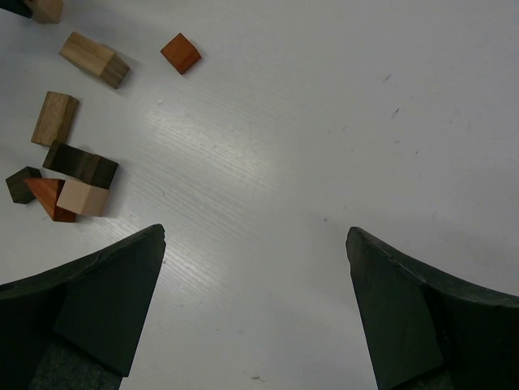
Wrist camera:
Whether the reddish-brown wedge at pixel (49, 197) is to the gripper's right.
no
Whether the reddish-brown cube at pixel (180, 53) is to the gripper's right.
no
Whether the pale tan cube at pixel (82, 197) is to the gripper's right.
no
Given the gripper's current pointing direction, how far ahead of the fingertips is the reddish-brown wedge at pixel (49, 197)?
11.3cm along the approach axis.
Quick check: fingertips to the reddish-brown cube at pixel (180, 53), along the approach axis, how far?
24.1cm along the approach axis.
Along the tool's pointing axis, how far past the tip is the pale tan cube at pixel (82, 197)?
10.9cm forward.
